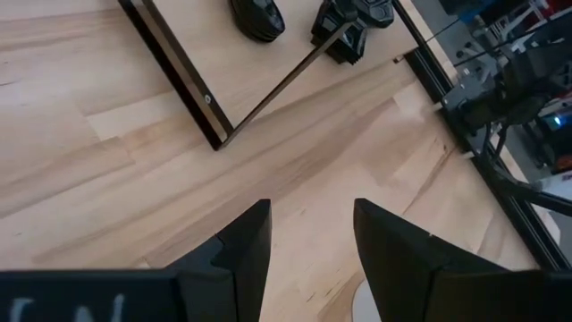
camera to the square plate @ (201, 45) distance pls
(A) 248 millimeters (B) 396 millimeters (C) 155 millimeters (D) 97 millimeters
(A)
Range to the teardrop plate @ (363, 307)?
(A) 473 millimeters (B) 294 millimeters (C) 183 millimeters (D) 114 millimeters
(B)
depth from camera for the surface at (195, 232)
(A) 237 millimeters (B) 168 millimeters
(A)
